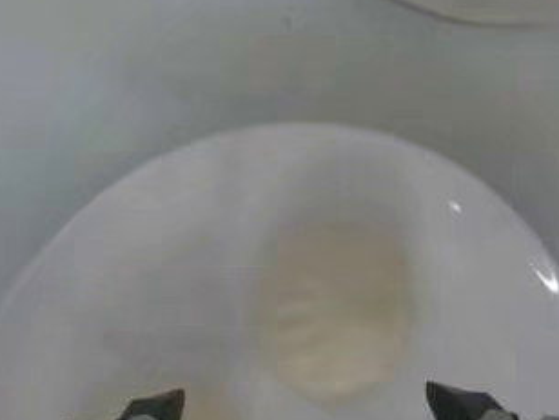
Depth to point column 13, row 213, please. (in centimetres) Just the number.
26.0
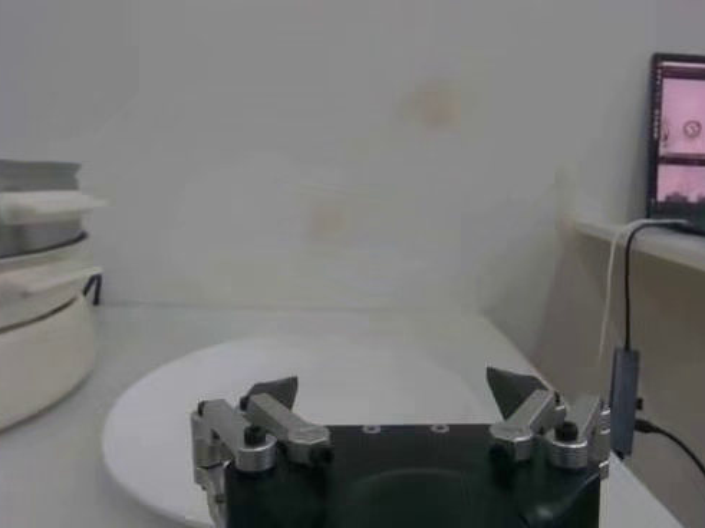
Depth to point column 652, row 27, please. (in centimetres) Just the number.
71.7
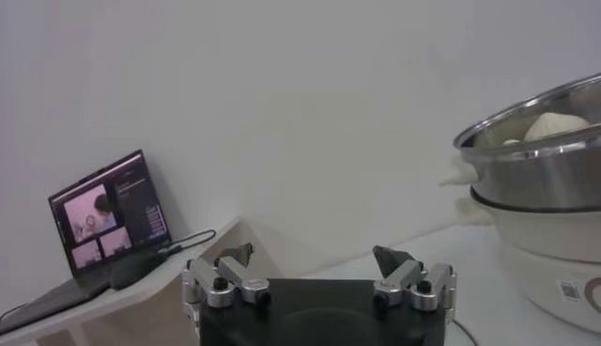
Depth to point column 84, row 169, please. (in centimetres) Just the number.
85.5
